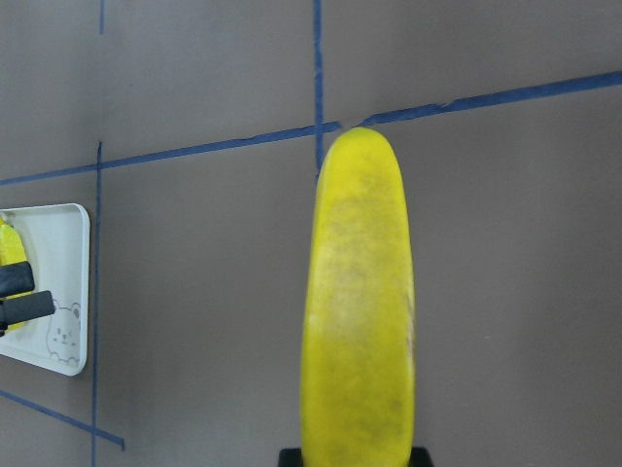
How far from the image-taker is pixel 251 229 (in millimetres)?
516

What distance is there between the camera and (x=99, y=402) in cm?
66.8

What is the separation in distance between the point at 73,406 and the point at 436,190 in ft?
2.147

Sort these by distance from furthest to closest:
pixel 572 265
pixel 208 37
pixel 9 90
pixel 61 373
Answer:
1. pixel 9 90
2. pixel 61 373
3. pixel 208 37
4. pixel 572 265

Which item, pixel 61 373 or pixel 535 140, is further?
pixel 61 373

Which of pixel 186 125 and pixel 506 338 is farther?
pixel 186 125

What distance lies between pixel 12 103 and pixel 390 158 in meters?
0.953

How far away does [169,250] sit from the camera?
0.593 metres

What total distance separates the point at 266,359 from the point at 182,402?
0.155 meters

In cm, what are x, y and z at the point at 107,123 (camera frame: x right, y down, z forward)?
(-31.1, -16.5, 68.1)

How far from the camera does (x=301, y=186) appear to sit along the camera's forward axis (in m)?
0.479

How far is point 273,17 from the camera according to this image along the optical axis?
1.667 feet

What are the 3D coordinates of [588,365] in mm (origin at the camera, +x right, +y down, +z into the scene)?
(205, 99, 332)

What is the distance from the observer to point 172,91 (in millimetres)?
601

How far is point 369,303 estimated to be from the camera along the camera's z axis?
4.97 inches

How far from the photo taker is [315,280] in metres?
0.134

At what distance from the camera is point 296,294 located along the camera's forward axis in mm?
478

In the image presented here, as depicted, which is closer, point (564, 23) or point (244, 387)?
point (564, 23)

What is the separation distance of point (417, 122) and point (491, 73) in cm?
7.2

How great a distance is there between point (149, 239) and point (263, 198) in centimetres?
20.7

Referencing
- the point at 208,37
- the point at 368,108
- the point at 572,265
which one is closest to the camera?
the point at 572,265

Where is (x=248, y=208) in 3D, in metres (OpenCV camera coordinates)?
(-0.074, -0.027, 0.520)

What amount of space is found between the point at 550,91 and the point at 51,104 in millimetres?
772
